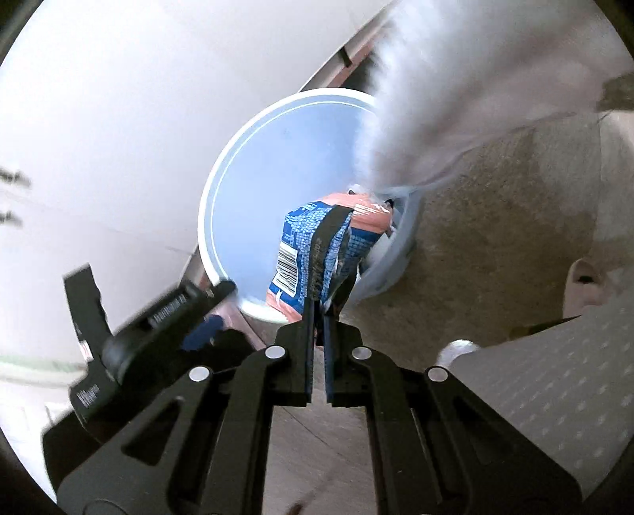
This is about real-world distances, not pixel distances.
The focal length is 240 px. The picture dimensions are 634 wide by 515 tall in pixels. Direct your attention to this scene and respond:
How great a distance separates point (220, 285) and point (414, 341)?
35.4 cm

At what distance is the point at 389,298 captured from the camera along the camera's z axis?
0.440 m

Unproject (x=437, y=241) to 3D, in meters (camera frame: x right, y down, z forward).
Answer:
(0.224, -0.006, 0.424)

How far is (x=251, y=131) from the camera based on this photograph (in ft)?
0.891

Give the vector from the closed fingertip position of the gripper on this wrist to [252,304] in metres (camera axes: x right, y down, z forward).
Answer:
(-0.072, 0.027, 0.121)

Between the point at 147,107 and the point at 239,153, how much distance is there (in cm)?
21.9

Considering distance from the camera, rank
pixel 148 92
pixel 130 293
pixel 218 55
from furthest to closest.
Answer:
pixel 130 293, pixel 218 55, pixel 148 92

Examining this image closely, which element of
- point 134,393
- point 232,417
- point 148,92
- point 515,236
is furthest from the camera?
point 515,236

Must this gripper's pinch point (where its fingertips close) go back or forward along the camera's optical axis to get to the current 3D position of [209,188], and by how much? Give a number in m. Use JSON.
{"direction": "forward", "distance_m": 0.157}

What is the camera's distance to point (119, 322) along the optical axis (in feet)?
1.406

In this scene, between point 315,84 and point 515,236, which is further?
point 315,84

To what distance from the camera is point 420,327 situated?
405 millimetres

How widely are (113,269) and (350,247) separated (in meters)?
0.511

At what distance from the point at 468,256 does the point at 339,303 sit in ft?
1.262

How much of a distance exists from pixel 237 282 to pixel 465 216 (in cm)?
41.4

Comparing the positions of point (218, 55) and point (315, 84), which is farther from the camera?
point (315, 84)

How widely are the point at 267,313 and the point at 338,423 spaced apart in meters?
0.368

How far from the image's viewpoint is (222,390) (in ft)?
0.217

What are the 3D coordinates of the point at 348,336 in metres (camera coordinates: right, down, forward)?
(0.012, 0.037, 0.094)

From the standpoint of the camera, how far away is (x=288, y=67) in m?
0.455

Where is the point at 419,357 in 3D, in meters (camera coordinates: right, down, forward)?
(0.186, 0.208, 0.392)

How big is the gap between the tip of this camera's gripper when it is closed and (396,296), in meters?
0.344

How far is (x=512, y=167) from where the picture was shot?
379mm

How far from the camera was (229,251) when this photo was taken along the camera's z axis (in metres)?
0.310

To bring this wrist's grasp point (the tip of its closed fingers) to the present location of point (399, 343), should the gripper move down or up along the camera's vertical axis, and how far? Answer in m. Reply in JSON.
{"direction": "down", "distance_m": 0.148}

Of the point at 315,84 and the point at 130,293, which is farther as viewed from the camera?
the point at 315,84

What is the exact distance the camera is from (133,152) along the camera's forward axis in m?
0.312
